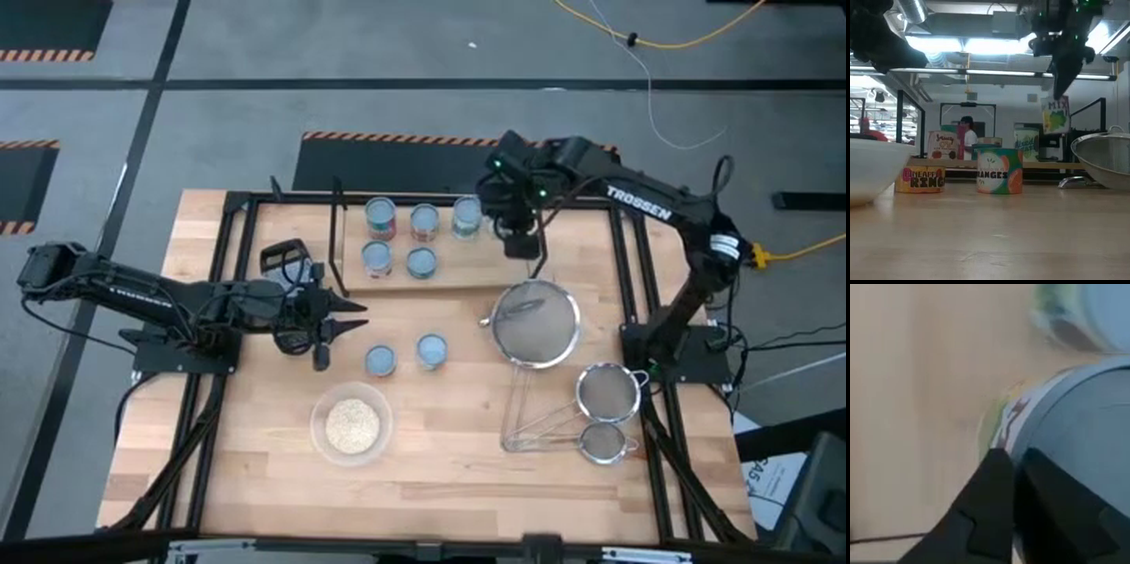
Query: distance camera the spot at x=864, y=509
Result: 24.5 centimeters
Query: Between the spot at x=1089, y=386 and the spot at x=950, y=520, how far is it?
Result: 5.7 centimeters
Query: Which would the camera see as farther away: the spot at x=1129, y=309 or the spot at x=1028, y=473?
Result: the spot at x=1129, y=309
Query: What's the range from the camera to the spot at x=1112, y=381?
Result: 11.2 centimeters
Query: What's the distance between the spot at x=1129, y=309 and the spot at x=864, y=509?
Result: 17.1 centimeters
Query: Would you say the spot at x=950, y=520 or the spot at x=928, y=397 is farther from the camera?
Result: the spot at x=928, y=397
